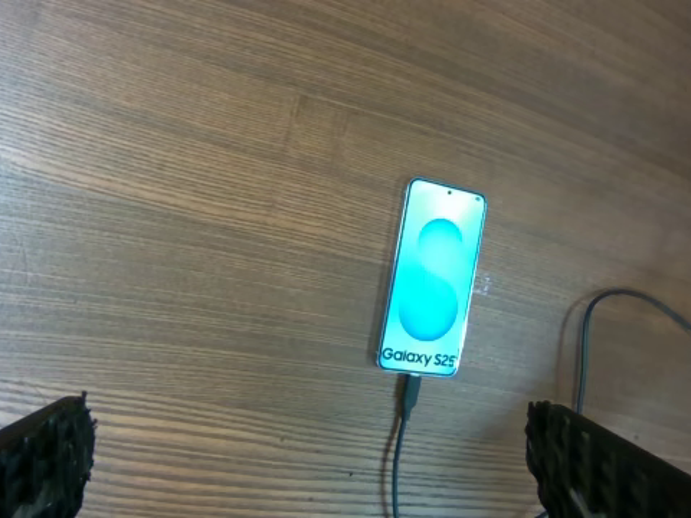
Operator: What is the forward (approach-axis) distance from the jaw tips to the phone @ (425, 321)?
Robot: ~9.0 in
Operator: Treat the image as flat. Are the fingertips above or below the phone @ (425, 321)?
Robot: below
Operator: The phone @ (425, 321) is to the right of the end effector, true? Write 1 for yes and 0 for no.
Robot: 1
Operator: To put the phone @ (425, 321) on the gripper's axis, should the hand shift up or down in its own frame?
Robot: down
